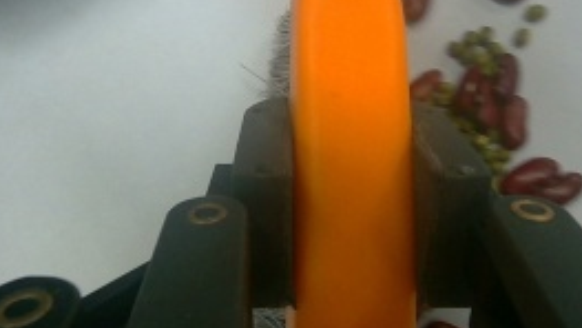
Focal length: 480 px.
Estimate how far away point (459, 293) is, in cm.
8.1
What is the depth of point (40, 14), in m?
0.189
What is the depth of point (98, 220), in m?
0.165
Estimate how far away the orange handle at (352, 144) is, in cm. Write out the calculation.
True span ≈ 2.1 cm
Edge pixels: (294, 143), (409, 145)
Span in the image = sqrt((409 - 294)^2 + (145 - 143)^2) = 115 px
Distance from the camera = focal length * true span / span in the image = 480 * 2.1 / 115 = 8.8 cm
